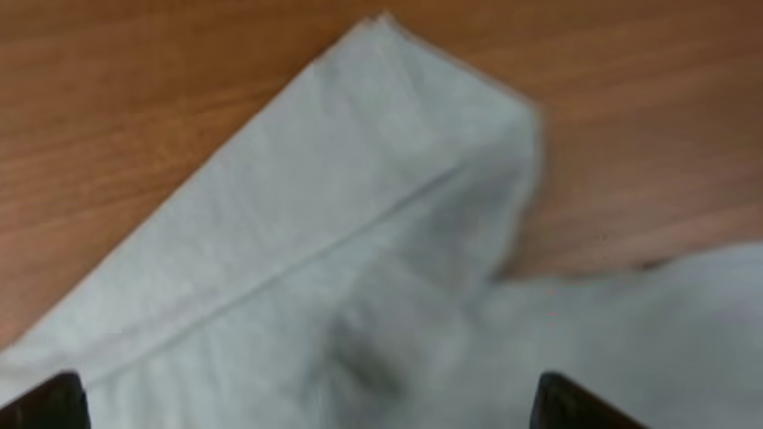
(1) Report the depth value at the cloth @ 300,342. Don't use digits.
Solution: twenty centimetres
